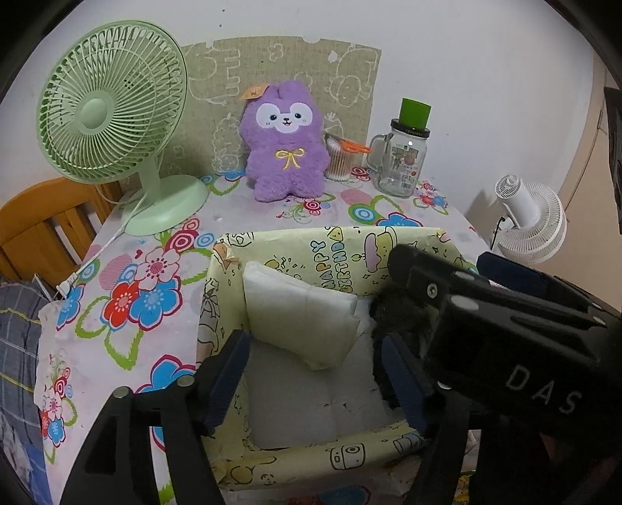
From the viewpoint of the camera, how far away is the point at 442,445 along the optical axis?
4.6 centimetres

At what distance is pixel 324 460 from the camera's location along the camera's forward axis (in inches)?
3.11

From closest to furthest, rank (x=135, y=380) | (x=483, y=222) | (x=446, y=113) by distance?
(x=135, y=380), (x=446, y=113), (x=483, y=222)

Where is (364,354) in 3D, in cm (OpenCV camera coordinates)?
(4.7, 7.7, 20.9)

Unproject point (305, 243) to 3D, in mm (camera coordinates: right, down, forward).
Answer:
(-6, -21, 180)

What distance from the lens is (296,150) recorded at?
13.23 inches

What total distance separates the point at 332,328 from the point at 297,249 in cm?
6.5

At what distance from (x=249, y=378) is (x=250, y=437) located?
0.054 meters

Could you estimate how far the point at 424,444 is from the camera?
0.082 meters

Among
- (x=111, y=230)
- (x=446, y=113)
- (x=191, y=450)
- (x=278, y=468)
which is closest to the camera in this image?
(x=191, y=450)

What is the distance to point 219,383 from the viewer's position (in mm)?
75

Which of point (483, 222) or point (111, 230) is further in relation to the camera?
point (483, 222)

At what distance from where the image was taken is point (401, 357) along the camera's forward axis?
88 millimetres

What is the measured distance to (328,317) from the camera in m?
0.158

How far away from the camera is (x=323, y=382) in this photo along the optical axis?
190 mm

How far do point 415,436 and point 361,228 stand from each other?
0.149 metres

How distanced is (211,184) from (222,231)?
0.159m

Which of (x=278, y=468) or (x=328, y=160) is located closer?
(x=278, y=468)

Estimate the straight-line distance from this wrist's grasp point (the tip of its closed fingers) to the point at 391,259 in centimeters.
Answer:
5.9

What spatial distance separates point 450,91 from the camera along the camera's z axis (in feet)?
1.235

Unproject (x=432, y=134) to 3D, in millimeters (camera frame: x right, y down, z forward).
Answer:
(294, -341, 467)

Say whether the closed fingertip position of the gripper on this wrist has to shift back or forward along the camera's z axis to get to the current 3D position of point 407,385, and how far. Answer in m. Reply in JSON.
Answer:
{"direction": "back", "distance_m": 0.052}

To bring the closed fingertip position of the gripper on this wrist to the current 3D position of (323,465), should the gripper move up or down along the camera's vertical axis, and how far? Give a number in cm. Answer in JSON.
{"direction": "down", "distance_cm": 4.7}

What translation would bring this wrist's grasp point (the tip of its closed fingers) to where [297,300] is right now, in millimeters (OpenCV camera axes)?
(-10, -15, 31)

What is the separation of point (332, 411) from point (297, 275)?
4.69 inches

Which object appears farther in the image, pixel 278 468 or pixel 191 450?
pixel 278 468

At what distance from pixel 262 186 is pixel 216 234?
0.354 feet
